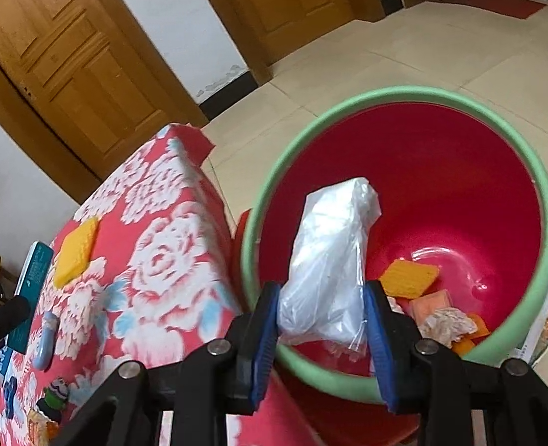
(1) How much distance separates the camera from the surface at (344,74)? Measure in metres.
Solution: approximately 1.343 m
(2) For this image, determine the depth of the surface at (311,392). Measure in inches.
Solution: approximately 7.6 in
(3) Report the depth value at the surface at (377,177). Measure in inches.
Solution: approximately 12.5 in
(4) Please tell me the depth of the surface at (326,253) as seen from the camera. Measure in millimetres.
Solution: approximately 117 mm
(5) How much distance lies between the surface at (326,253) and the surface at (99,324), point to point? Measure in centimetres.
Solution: approximately 23.4 cm
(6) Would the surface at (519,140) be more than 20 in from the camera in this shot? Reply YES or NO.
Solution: NO
